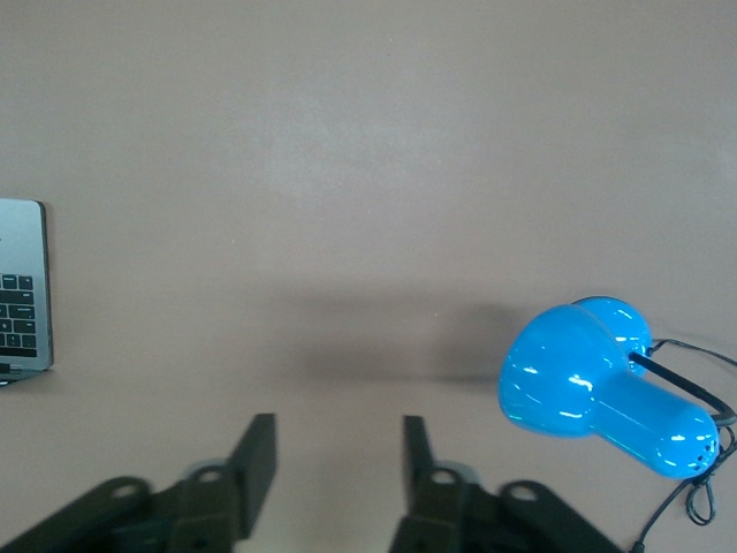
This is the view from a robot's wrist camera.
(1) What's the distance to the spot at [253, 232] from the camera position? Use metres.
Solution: 0.545 metres.
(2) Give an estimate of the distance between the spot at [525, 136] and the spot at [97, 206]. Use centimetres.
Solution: 52.5 centimetres.
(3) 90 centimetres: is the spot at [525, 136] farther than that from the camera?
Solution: No.
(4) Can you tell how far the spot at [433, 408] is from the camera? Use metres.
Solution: 0.588 metres.
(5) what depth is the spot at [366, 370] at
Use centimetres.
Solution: 57.7 centimetres.
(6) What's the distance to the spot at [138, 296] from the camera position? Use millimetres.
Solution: 553 millimetres.
